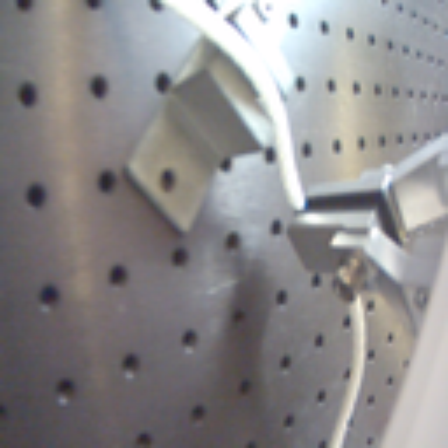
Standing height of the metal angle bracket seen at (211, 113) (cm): 2.8
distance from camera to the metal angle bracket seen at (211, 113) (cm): 12.3
